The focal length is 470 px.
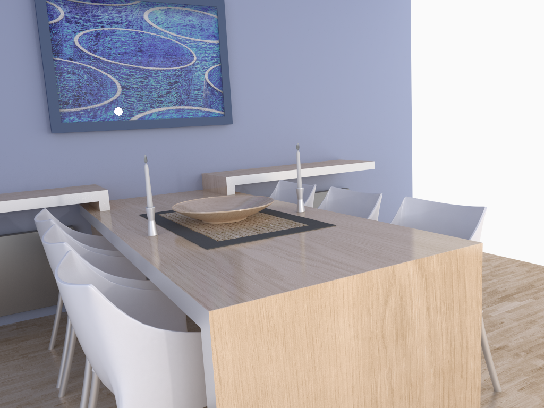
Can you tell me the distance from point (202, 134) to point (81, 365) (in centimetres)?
180

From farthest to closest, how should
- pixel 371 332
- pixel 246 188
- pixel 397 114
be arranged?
pixel 397 114 → pixel 246 188 → pixel 371 332

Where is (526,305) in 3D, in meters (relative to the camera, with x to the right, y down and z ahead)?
(1.55, 0.61, 2.86)

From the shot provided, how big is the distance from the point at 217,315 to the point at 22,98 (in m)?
2.46

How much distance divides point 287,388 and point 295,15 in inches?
127

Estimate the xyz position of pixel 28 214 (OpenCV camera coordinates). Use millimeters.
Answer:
(-1560, 66, 3018)

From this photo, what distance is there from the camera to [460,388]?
5.38 feet

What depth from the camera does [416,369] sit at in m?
1.52

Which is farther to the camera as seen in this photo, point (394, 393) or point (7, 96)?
point (7, 96)

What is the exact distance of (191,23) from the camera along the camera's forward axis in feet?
10.9

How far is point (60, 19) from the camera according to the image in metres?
2.92

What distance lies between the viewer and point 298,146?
92.3 inches

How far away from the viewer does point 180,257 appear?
5.38ft

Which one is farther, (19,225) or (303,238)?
(19,225)

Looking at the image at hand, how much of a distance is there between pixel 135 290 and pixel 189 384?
1.54 feet

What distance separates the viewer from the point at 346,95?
13.6ft

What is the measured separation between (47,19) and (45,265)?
5.03 feet

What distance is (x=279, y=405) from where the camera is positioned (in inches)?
49.9

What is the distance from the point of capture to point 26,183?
2.99m

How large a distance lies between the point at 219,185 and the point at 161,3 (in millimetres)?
1296

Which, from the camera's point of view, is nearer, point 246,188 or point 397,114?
point 246,188

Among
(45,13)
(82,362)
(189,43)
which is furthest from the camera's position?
(189,43)

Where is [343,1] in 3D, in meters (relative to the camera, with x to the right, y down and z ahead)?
(0.61, -1.73, 4.01)
